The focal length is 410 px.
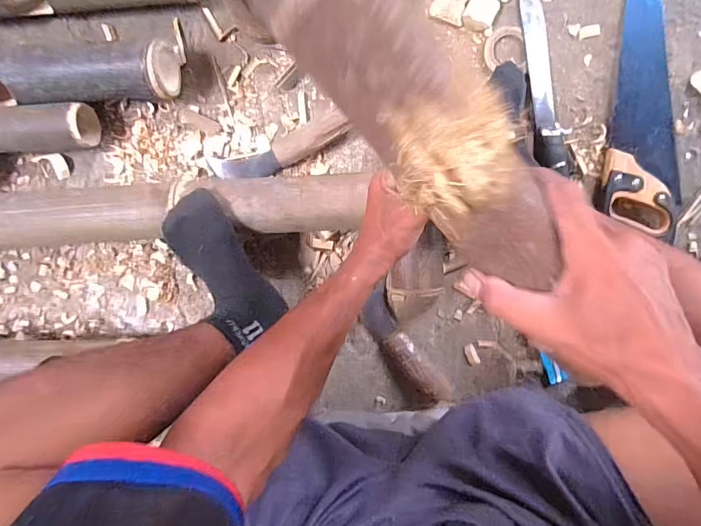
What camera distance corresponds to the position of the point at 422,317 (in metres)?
0.64

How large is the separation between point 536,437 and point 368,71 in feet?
1.32

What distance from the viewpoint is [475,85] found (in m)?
0.62

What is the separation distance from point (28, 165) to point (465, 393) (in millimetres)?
741

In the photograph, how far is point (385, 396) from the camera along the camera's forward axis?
2.121 feet

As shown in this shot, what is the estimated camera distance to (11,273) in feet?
2.13

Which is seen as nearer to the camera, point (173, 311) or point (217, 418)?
point (217, 418)

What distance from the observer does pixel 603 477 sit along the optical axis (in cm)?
37.8

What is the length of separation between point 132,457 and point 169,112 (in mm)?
507

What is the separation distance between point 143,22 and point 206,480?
646 mm

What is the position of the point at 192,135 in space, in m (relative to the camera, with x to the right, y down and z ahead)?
(-0.237, -0.194, 0.620)

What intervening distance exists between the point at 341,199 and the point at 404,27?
0.34 m

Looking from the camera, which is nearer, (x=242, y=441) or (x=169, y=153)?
(x=242, y=441)

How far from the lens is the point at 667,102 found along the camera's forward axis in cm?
59.1

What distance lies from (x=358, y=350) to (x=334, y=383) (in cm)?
6.2

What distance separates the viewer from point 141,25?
0.62 meters

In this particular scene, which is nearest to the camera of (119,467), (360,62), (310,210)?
(360,62)

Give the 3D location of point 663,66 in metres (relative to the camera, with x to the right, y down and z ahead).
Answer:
(0.487, -0.306, 0.593)

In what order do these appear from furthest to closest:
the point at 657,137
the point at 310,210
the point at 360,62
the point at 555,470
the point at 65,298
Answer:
the point at 65,298 > the point at 657,137 > the point at 310,210 > the point at 555,470 > the point at 360,62

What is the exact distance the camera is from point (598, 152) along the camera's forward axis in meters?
0.61

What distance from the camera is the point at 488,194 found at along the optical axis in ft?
0.76

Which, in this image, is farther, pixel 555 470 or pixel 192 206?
pixel 192 206

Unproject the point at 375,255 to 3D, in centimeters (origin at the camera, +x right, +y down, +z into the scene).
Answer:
(2.6, -0.9, 41.7)
